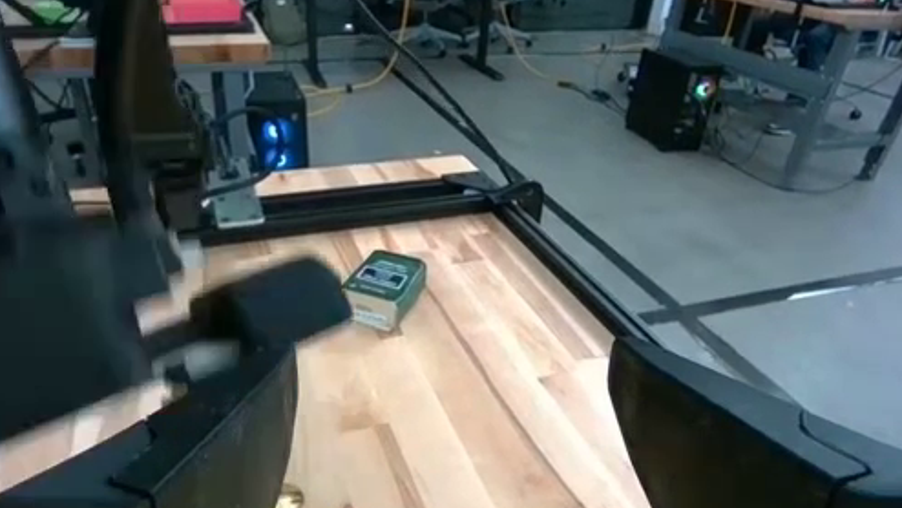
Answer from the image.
fingers to the small green box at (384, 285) how far ~17.1 in
